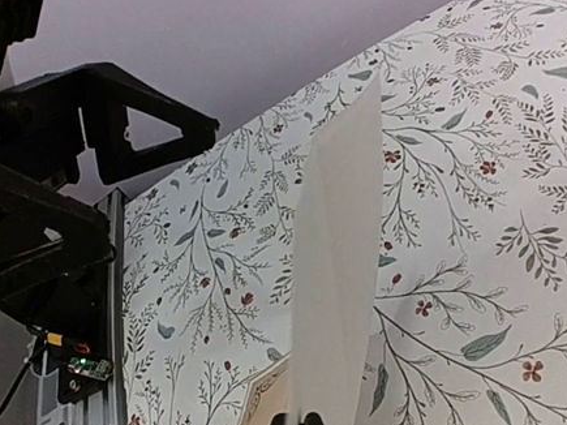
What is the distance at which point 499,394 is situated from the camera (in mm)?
225

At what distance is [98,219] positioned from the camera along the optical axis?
4.88 inches

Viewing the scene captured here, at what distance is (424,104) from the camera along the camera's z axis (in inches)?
16.16

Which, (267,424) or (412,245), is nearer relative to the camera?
(267,424)

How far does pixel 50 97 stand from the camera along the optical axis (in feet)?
0.61

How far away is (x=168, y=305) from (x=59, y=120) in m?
0.25

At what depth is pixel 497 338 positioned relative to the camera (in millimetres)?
247

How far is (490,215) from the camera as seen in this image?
0.30 metres

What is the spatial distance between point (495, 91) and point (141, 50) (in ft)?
1.34

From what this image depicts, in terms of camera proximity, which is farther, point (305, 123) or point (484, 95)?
point (305, 123)

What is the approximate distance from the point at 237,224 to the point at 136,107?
238 mm

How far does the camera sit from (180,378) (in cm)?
35.0

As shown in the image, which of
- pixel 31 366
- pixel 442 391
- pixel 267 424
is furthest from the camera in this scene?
pixel 31 366

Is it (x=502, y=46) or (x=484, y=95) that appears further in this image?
(x=502, y=46)

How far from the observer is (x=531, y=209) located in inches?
11.29

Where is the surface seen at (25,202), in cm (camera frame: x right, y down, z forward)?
(-7.8, -0.3, 11.9)

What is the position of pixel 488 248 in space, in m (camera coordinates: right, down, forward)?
(0.143, 0.026, 0.288)

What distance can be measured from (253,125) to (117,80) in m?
0.34

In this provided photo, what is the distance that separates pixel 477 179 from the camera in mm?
327

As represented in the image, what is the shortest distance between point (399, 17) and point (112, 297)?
512 millimetres

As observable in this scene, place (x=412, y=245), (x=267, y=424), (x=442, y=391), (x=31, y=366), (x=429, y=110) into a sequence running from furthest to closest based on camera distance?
(x=31, y=366), (x=429, y=110), (x=412, y=245), (x=267, y=424), (x=442, y=391)

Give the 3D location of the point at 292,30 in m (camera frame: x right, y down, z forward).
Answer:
(0.011, -0.234, 0.540)

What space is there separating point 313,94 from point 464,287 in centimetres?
31.5
